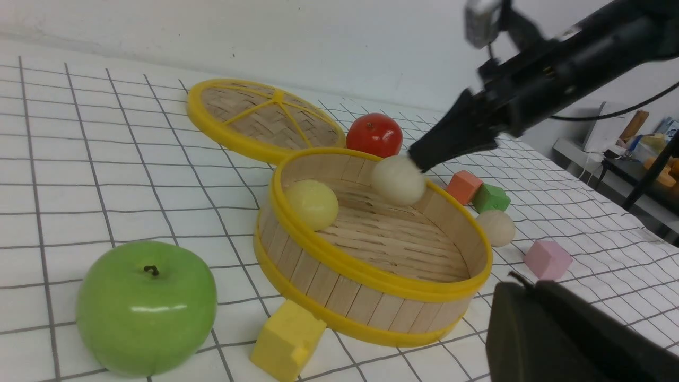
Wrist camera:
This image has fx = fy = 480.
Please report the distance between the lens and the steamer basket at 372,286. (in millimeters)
About 359 mm.
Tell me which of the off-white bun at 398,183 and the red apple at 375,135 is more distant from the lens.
The red apple.
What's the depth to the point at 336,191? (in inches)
About 20.2 in.
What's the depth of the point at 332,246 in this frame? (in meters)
About 0.365 m.
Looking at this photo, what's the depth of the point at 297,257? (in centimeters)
About 38.0 cm.
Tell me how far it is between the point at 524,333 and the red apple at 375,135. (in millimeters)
About 549 mm.
